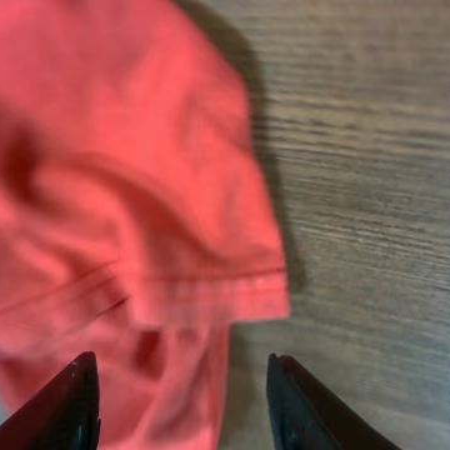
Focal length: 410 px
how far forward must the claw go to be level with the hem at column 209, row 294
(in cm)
3.6 centimeters more.
